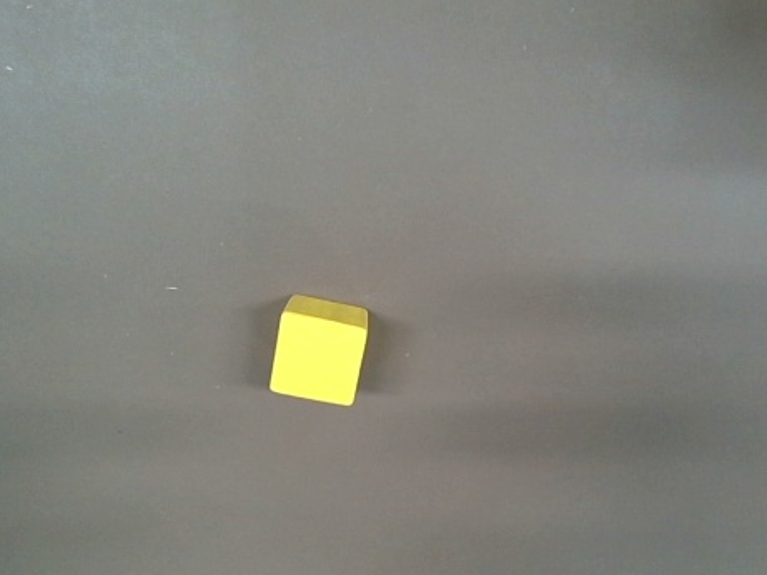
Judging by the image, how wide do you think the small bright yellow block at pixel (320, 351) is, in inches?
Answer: 2.0 in or so.
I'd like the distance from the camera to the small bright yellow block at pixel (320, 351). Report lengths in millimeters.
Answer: Looks like 366 mm.
